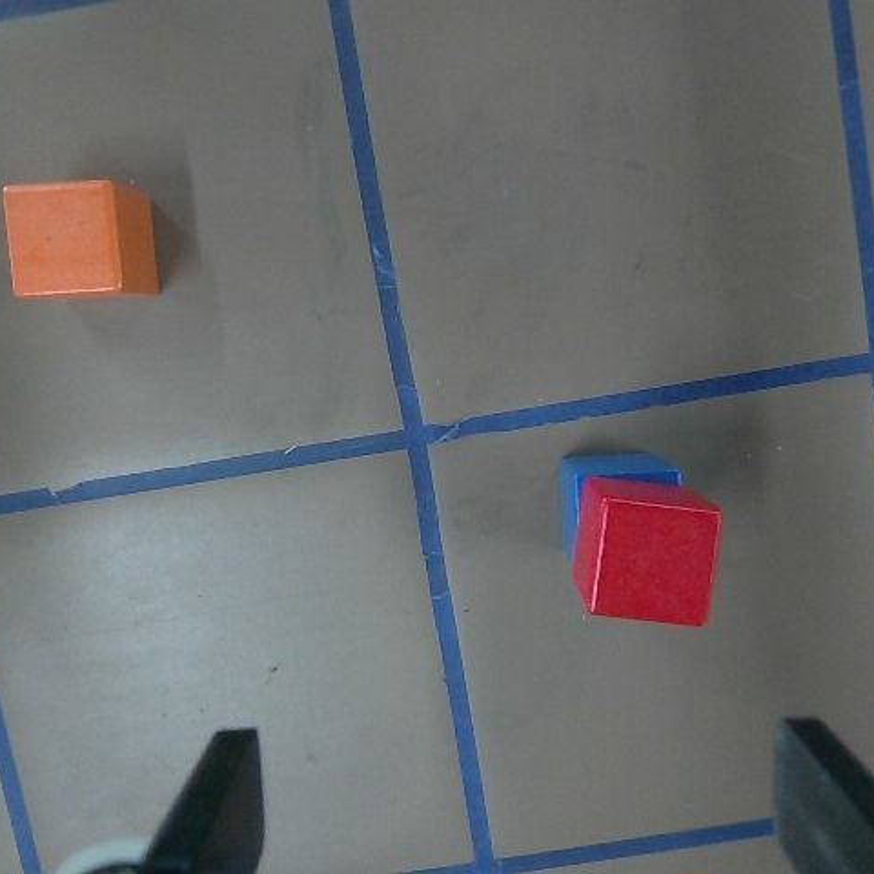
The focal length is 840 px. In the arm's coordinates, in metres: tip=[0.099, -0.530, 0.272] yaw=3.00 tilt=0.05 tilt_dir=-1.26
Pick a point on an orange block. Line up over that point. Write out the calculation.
Orange block: at (79, 235)
Spot straight below the gripper: (486, 521)
Offset right in the image ≈ -0.179 m
Offset up in the image ≈ 0.139 m
Image right, in the arm's axes = (cos(yaw), sin(yaw)) = (cos(3.00), sin(3.00)) = (-0.990, 0.141)
Image up, in the arm's axes = (-sin(yaw), cos(yaw)) = (-0.141, -0.990)
Move = offset right * image right + offset up * image up = -0.179 * (-0.990, 0.141) + 0.139 * (-0.141, -0.990) = (0.158, -0.163) m
Target = tip + move = (0.099, -0.530) + (0.158, -0.163) = (0.257, -0.693) m
Length of the move = sqrt(0.158^2 + (-0.163)^2) = 0.227 m
Lined up before moving (within 0.02 m)? 0.227 >= 0.02, so no
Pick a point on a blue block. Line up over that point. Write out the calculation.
Blue block: at (647, 468)
Spot straight below the gripper: (486, 521)
Offset right in the image ≈ 0.074 m
Offset up in the image ≈ 0.031 m
Image right, in the arm's axes = (cos(yaw), sin(yaw)) = (cos(3.00), sin(3.00)) = (-0.990, 0.141)
Image up, in the arm's axes = (-sin(yaw), cos(yaw)) = (-0.141, -0.990)
Move = offset right * image right + offset up * image up = 0.074 * (-0.990, 0.141) + 0.031 * (-0.141, -0.990) = (-0.078, -0.020) m
Target = tip + move = (0.099, -0.530) + (-0.078, -0.020) = (0.021, -0.550) m
Length of the move = sqrt((-0.078)^2 + (-0.020)^2) = 0.081 m
Lined up before moving (within 0.02 m)? 0.081 >= 0.02, so no
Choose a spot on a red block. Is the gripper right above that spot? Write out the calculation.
Red block: at (650, 538)
Spot straight below the gripper: (486, 521)
Offset right in the image ≈ 0.064 m
Offset up in the image ≈ 0.008 m (measured in the arm's xy plane; from this camera angle, the point appears below the landing spot)
Image right, in the arm's axes = (cos(yaw), sin(yaw)) = (cos(3.00), sin(3.00)) = (-0.990, 0.141)
Image up, in the arm's axes = (-sin(yaw), cos(yaw)) = (-0.141, -0.990)
Move = offset right * image right + offset up * image up = 0.064 * (-0.990, 0.141) + 0.008 * (-0.141, -0.990) = (-0.064, 0.001) m
Target = tip + move = (0.099, -0.530) + (-0.064, 0.001) = (0.035, -0.529) m
Length of the move = sqrt((-0.064)^2 + 0.001^2) = 0.064 m
Lined up (within 0.02 m)? 0.064 >= 0.02, so no
